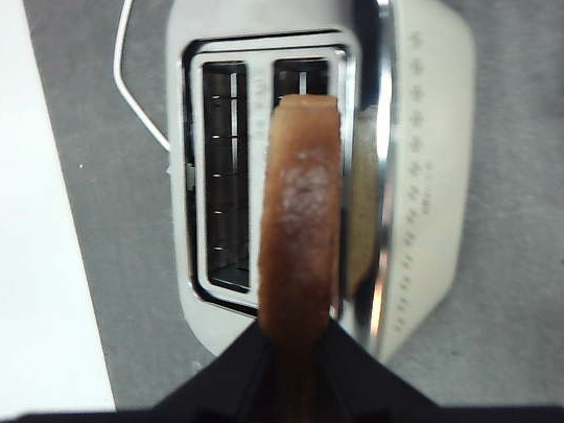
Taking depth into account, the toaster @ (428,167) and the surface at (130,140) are 0.435 metres apart.
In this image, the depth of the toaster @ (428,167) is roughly 0.279 metres.
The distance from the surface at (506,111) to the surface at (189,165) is 0.241 metres.
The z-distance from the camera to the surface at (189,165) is 0.312 metres.
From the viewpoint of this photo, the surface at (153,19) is 0.549 metres away.
